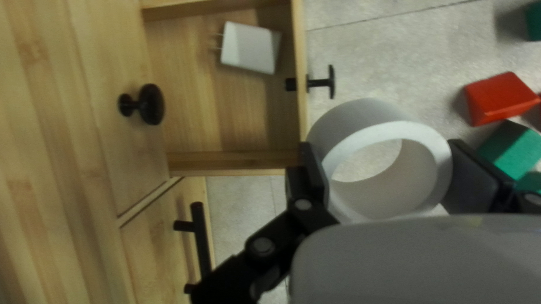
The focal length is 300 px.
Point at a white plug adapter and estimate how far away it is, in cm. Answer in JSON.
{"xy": [251, 48], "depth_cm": 27.9}
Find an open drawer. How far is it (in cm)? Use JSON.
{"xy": [226, 112], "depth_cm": 32.4}
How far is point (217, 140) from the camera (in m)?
0.336
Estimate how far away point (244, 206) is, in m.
0.374
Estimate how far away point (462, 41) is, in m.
0.279
